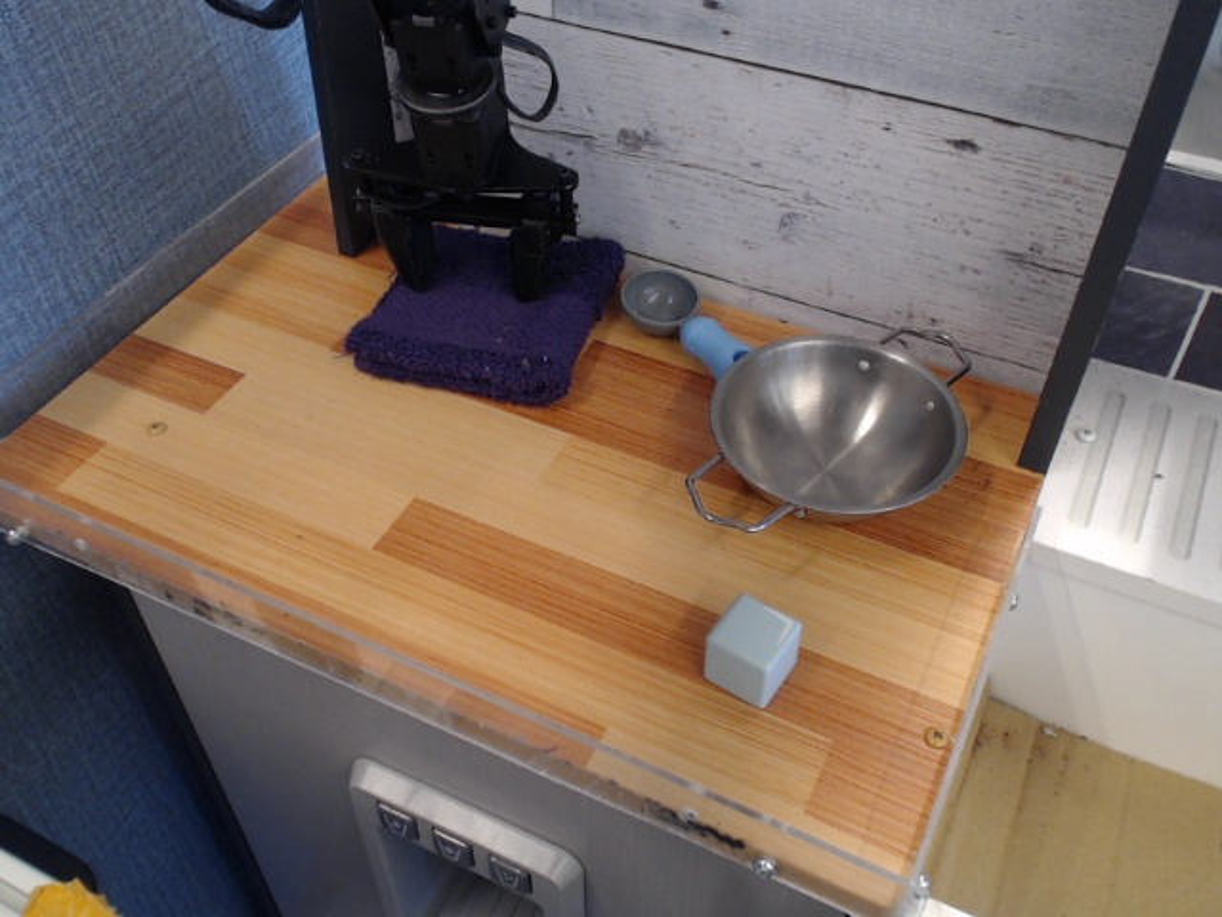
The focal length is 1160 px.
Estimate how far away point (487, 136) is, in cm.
49.2
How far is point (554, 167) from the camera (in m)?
0.507
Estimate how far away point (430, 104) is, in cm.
46.4
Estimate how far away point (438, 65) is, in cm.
45.3
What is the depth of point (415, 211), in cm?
52.8
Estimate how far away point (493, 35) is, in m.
0.455
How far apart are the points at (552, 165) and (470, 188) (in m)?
0.037
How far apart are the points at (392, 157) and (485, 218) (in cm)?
4.9
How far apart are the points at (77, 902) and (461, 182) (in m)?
0.328
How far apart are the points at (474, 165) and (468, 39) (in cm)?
5.6
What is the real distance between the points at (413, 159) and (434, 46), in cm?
7.5
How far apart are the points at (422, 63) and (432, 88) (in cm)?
1.2
